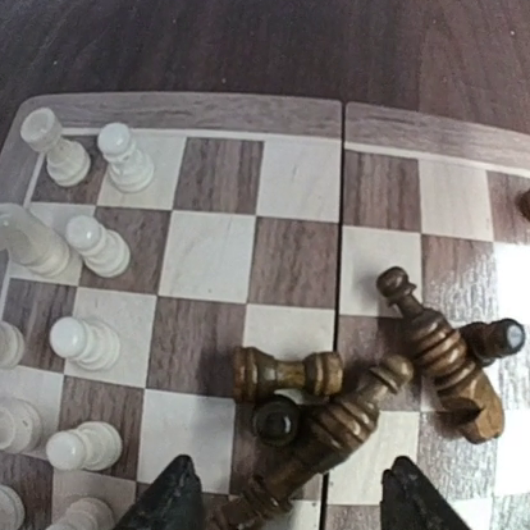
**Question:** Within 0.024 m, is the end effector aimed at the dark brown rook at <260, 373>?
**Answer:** Yes.

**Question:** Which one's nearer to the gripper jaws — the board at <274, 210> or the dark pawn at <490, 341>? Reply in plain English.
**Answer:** From the fingertips, the nearer of the board at <274, 210> and the dark pawn at <490, 341> is the dark pawn.

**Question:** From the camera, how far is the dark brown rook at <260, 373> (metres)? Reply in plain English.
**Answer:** The dark brown rook at <260, 373> sits 0.117 m from the camera.

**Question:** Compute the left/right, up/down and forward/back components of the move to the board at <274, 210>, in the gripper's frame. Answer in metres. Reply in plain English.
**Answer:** Measured from the fingertips in the end effector's frame, the board at <274, 210> lies 0.007 m left, 0.039 m up and 0.078 m forward.

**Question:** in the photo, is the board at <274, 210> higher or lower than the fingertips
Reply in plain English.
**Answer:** The board at <274, 210> is higher in the photo.

